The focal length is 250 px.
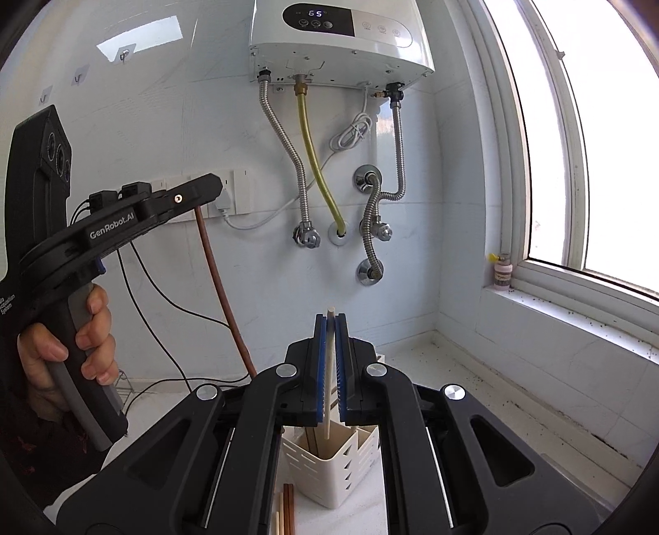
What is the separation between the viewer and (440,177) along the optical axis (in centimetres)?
57.0

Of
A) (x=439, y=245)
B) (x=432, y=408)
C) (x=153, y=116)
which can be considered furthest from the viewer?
(x=439, y=245)

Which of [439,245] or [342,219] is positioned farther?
[439,245]

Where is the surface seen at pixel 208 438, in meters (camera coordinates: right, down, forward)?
(-0.032, 0.047, 0.049)

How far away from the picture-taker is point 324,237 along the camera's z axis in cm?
52.0

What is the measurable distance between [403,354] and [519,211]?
0.468 m

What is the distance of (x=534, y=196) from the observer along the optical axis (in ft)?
1.327

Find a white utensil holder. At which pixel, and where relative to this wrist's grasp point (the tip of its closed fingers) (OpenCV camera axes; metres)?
(329, 465), offset (0.001, 0.171, 0.067)

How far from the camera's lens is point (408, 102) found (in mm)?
501

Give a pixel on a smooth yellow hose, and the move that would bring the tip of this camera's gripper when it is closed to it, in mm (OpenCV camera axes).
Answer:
(315,164), offset (-23, -212, 304)

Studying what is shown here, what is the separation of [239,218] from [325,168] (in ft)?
0.645

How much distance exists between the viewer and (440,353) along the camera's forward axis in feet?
2.018

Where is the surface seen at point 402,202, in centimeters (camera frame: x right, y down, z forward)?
(17.2, -13.7, 55.6)

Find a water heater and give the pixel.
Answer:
(341,37)

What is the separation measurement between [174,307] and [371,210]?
17.85 inches

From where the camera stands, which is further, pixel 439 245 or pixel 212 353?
pixel 439 245

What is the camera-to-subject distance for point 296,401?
6.7 centimetres

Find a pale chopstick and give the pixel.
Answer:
(328, 370)

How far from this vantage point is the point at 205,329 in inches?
19.14

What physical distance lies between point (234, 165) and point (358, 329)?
46.0 cm

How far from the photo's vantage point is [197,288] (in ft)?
1.524
